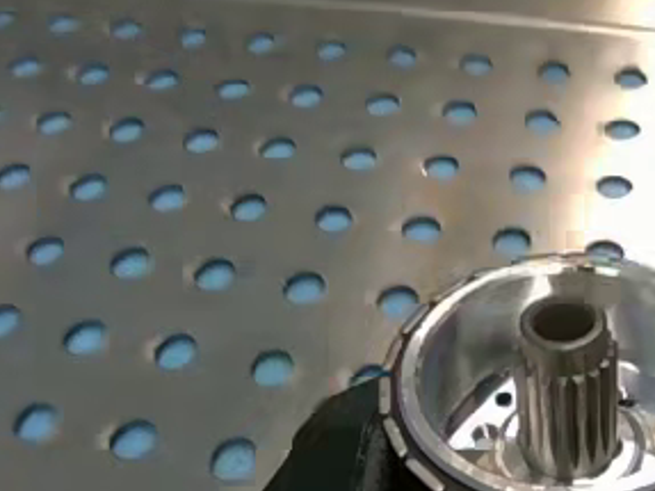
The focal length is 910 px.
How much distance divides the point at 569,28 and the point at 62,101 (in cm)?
10.7

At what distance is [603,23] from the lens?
0.187 meters

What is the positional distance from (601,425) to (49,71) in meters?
0.158

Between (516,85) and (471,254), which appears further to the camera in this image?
(516,85)

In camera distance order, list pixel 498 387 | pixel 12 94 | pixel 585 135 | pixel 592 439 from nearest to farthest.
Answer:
pixel 592 439
pixel 498 387
pixel 585 135
pixel 12 94

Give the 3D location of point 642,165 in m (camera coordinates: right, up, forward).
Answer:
(0.058, 0.015, 0.159)

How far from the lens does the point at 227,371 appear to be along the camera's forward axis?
14.2 cm

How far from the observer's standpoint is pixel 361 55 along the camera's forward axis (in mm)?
190

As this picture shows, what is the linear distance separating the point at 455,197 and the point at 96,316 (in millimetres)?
64

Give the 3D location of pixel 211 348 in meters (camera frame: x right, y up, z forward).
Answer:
(-0.018, -0.016, 0.145)

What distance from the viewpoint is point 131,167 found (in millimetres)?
179

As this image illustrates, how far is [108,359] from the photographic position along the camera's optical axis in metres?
0.148

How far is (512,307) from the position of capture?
103 mm

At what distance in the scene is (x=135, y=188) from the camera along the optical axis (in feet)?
0.574

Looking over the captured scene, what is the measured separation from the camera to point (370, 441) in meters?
0.089

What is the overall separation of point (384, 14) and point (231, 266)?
73 mm

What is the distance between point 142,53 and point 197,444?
4.00 inches

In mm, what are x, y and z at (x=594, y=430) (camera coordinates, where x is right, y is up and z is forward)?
(26, -18, 83)

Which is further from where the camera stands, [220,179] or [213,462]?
[220,179]

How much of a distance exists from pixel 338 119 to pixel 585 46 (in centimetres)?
5.5

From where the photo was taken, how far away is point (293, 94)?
18.8 cm

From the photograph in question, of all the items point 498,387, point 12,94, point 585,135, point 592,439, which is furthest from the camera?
point 12,94

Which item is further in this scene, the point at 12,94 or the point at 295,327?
the point at 12,94
